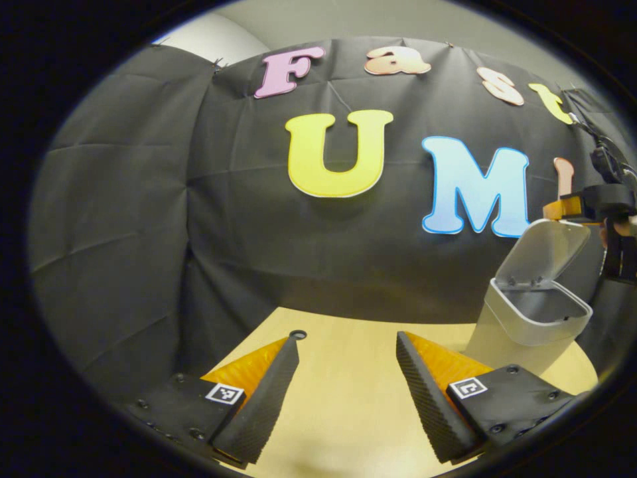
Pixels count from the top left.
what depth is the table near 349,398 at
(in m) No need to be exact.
0.35
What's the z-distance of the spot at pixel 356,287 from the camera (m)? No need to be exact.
0.65
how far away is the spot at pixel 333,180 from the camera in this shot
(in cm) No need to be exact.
61
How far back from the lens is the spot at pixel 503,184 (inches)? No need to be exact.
17
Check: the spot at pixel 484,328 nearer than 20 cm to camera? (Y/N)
N
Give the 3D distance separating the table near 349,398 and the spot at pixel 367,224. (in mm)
533
